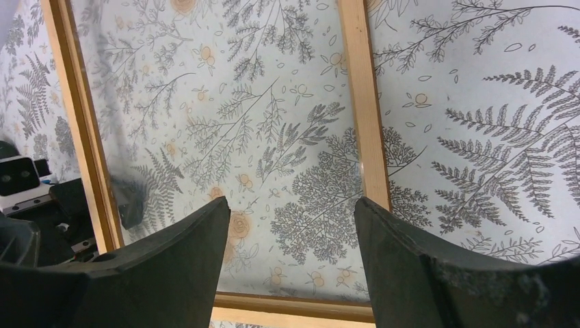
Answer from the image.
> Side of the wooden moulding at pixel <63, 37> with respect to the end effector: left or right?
left
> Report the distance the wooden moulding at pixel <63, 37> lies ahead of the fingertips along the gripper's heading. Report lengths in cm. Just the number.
24.3
